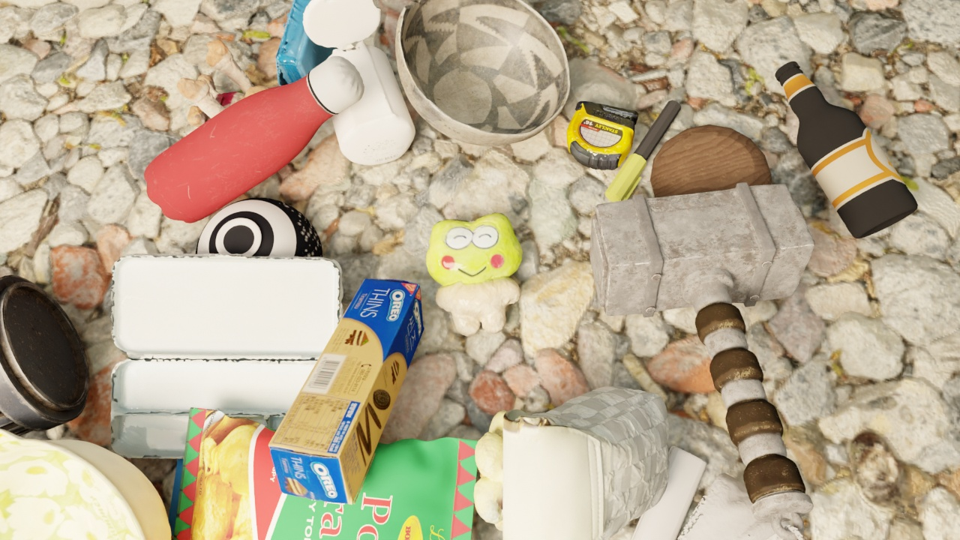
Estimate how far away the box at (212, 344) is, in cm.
61.7
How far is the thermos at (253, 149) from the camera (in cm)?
64.1
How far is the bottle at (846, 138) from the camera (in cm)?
65.4
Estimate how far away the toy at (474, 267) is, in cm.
64.9
